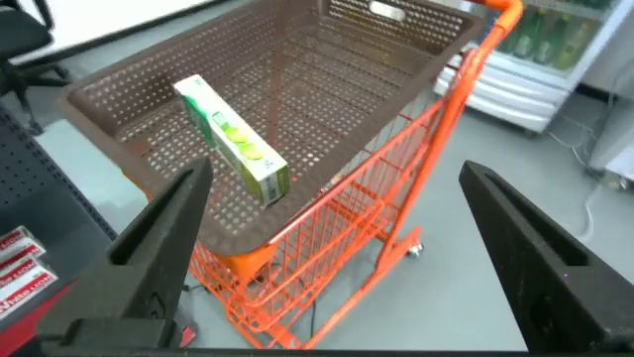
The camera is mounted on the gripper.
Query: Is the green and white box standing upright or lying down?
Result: Lying down
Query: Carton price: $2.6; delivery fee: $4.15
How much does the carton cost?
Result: $2.6
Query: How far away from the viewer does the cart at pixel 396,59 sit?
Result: approximately 23.0 in
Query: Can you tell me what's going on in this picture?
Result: A robot gripper's view shows an orange shopping cart with a green and white carton lying in its brown basket, with a drinks fridge in the background.
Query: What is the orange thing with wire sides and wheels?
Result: A shopping cart
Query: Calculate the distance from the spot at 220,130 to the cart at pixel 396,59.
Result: approximately 14.1 in
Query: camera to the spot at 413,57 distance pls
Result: approximately 23.2 in
